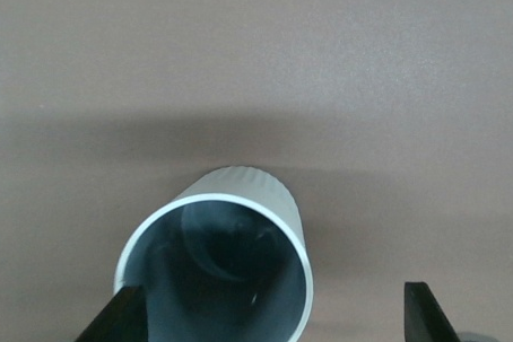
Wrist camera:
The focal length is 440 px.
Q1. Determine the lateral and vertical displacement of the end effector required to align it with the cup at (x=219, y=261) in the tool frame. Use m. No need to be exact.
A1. left by 0.04, then down by 0.03

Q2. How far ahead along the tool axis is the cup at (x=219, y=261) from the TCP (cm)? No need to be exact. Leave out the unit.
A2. 9

